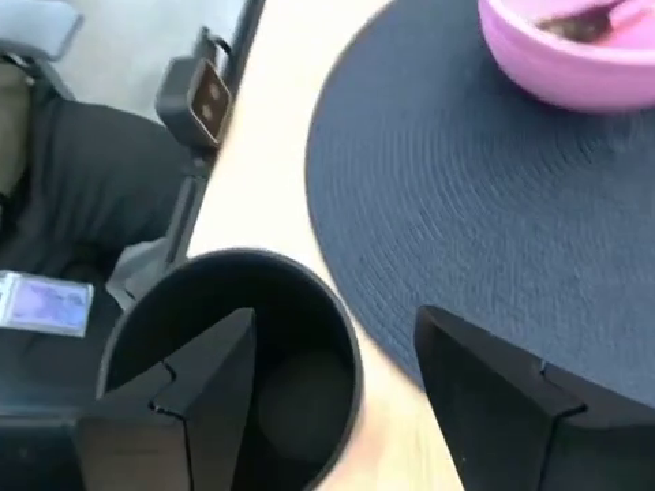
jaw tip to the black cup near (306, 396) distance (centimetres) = 14
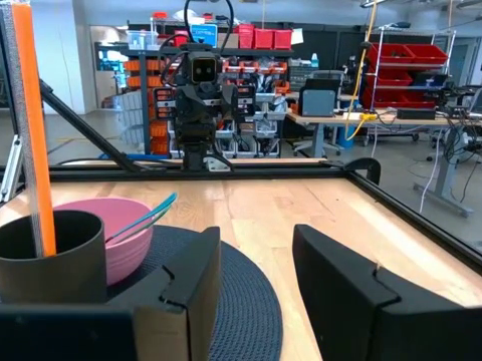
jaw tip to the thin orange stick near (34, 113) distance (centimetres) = 13
